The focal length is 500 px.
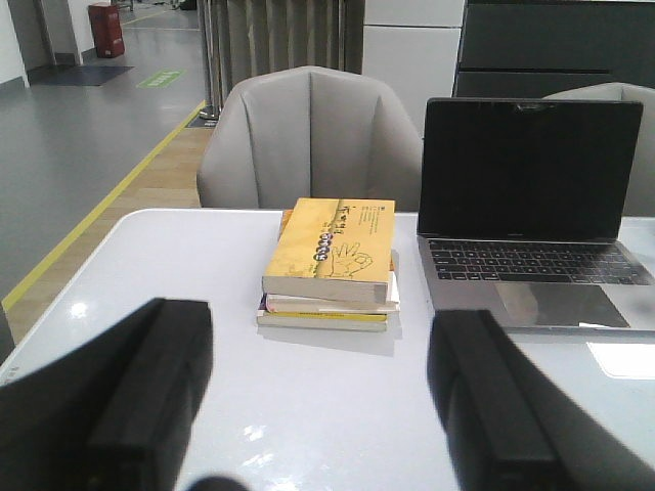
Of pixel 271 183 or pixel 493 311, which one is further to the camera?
pixel 271 183

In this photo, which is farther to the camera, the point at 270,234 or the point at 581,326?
the point at 270,234

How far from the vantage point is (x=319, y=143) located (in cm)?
110.4

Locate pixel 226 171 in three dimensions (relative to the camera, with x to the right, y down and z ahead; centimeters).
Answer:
(-20.5, -10.4, 101.4)

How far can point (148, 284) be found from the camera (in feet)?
2.187

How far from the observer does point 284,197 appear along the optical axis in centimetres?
111.2

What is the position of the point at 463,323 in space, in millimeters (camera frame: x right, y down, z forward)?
(27, 21, 103)

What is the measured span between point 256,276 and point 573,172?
481mm

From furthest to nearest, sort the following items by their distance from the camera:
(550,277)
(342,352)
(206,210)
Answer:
(206,210) → (550,277) → (342,352)

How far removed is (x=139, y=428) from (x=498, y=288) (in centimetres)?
63.0

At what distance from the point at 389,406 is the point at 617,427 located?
0.701 ft

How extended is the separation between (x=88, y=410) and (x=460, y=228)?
73.1 centimetres

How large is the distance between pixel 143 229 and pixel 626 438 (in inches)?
26.88

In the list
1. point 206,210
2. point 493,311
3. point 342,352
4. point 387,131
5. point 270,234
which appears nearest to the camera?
point 342,352

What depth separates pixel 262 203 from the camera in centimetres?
109.7

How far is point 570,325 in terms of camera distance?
590 millimetres

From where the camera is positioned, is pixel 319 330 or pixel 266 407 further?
pixel 319 330

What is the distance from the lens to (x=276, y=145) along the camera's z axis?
1086 mm

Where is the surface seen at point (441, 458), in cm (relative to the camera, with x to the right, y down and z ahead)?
(10.0, 20.8, 44.5)

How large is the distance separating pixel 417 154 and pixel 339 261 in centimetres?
49.0

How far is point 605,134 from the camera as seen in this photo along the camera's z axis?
0.716 metres

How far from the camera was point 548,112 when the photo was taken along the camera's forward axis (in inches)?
27.89

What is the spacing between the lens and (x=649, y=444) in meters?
0.458
